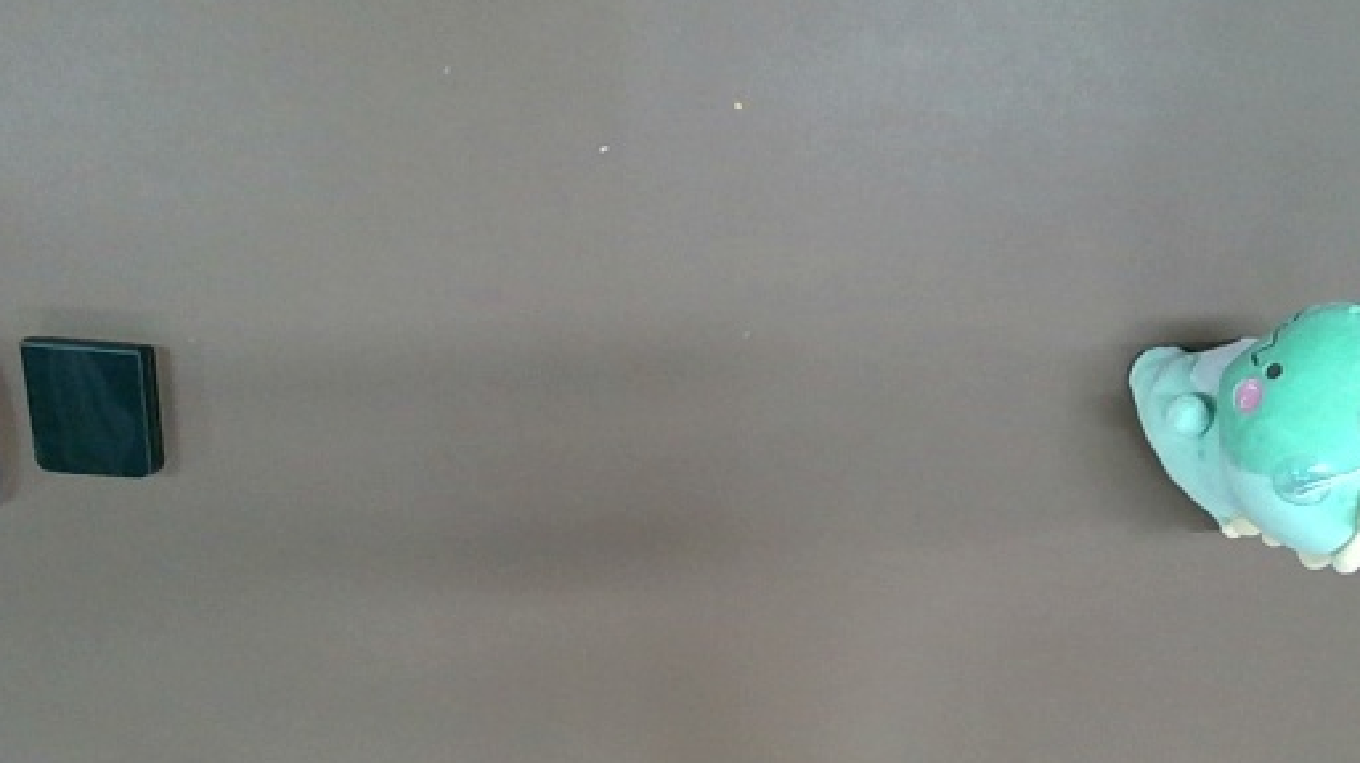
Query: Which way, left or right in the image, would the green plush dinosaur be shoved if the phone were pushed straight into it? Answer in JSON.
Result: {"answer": "right"}
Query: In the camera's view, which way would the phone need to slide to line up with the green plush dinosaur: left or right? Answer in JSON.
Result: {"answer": "right"}
